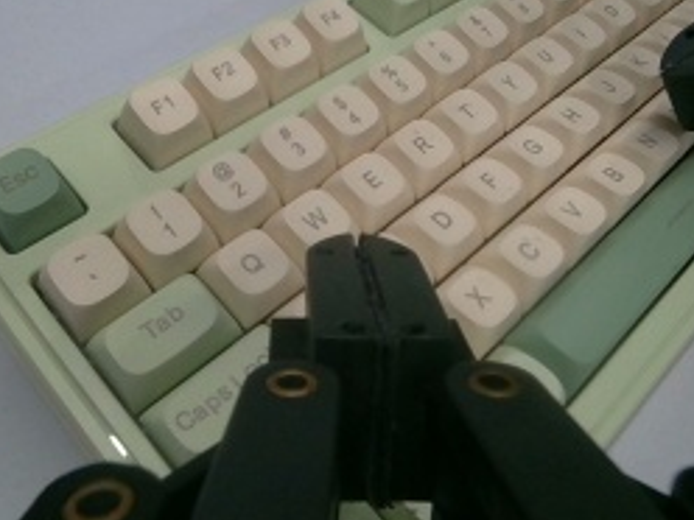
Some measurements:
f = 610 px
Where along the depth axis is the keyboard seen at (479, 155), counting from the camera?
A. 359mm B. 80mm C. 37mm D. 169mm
D. 169mm
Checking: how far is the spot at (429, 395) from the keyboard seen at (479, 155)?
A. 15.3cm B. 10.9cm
B. 10.9cm
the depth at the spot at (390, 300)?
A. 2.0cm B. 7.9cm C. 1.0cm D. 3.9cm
B. 7.9cm
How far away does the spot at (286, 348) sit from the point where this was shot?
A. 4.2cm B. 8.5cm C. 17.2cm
B. 8.5cm
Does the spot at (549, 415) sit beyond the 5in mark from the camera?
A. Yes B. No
B. No
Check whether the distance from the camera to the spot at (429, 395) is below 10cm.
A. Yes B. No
A. Yes
